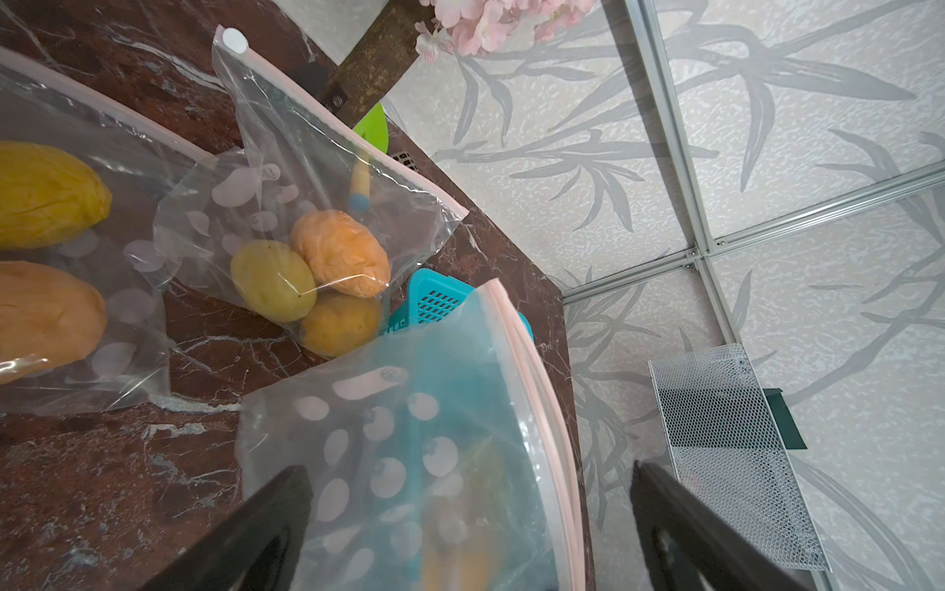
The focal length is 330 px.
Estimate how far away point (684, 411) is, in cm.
67.9
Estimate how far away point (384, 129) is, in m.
0.52
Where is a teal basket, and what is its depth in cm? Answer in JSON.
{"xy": [438, 292], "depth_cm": 39.5}
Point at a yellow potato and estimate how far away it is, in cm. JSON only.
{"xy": [270, 274], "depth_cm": 26.2}
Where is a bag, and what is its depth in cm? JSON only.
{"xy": [369, 200], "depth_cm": 33.9}
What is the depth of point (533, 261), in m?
0.92
